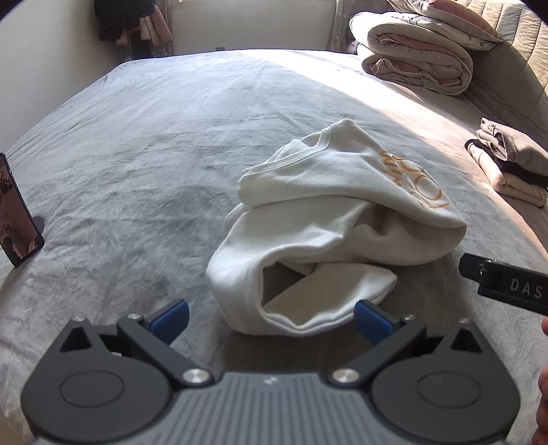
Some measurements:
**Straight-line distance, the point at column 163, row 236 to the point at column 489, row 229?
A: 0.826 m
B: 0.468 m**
B

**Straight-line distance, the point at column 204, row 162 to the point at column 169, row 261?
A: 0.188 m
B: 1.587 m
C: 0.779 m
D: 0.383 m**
A

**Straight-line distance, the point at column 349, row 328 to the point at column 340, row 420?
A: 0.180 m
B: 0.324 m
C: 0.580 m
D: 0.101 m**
A

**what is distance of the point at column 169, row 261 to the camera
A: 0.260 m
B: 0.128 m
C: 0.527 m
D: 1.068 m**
A

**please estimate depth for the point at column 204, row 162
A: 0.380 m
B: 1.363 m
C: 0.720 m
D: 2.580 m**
A

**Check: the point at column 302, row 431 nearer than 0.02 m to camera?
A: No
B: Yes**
A

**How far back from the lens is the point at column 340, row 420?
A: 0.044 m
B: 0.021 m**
A

